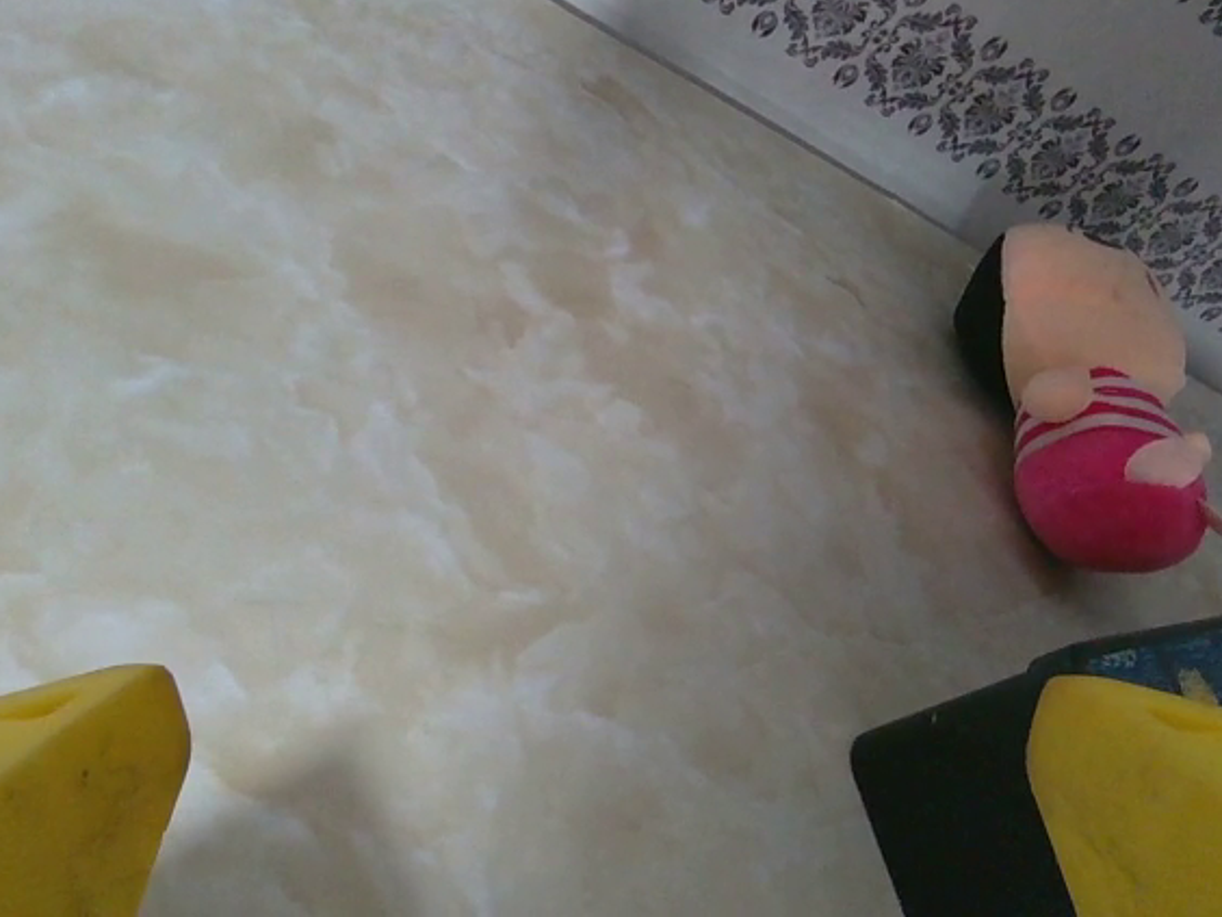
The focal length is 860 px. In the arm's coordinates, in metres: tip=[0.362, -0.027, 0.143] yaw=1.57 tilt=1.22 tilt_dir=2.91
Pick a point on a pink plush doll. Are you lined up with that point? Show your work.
Pink plush doll: at (1103, 421)
Where the gripper would land if lowered vertically: (282, 900)
Error right in the image ~ 0.297 m
Error up in the image ~ 0.206 m
Image right, in the arm's axes = (cos(yaw), sin(yaw)) = (cos(1.57), sin(1.57)) = (0.001, 1.000)
Image up, in the arm's axes = (-sin(yaw), cos(yaw)) = (-1.000, 0.001)
Move = error right * image right + error up * image up = 0.297 * (0.001, 1.000) + 0.206 * (-1.000, 0.001) = (-0.206, 0.297) m
Target = tip + move = (0.362, -0.027) + (-0.206, 0.297) = (0.156, 0.270) m
Length of the move = sqrt((-0.206)**2 + 0.297**2) = 0.361 m
Lined up (within 0.02 m)? 0.361 >= 0.02, so no
